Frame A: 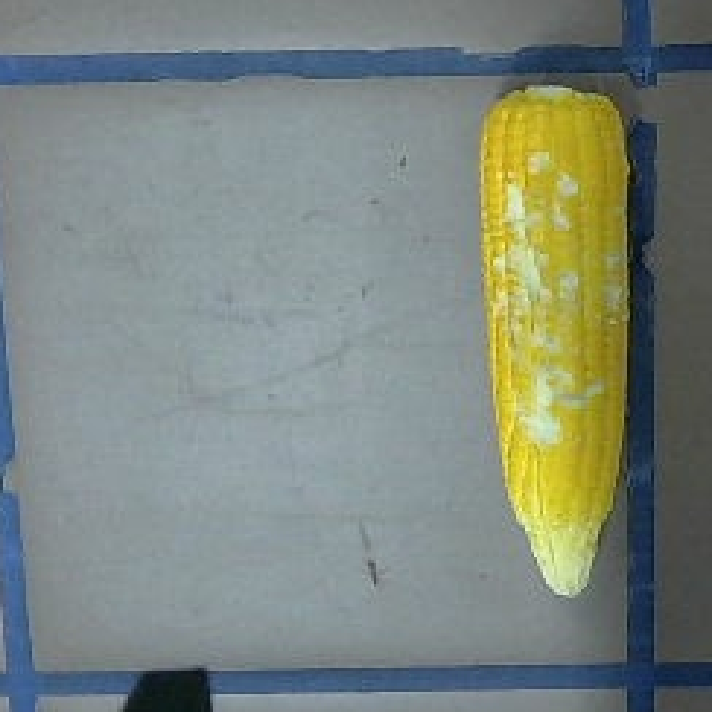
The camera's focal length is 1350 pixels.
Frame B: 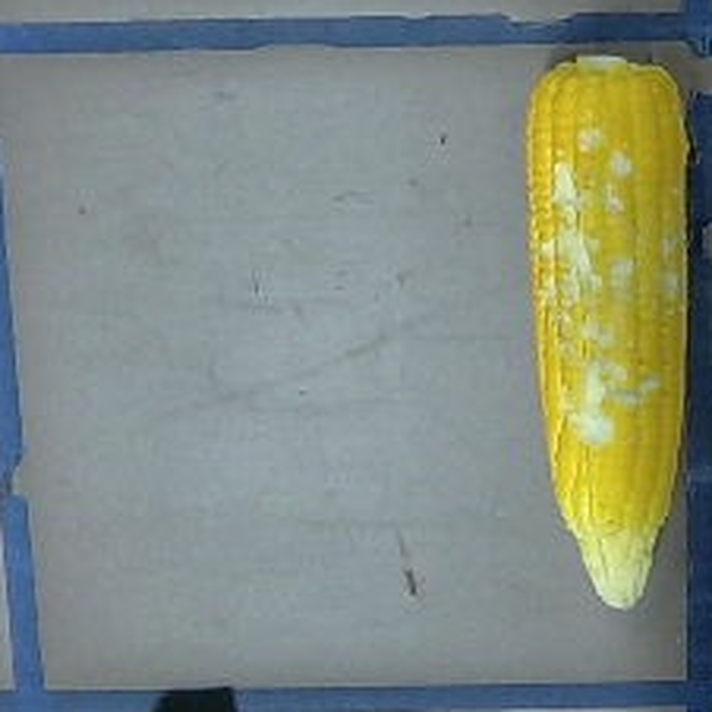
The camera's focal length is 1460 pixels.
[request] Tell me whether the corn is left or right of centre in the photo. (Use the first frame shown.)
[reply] Right.
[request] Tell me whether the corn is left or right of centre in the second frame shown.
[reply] Right.
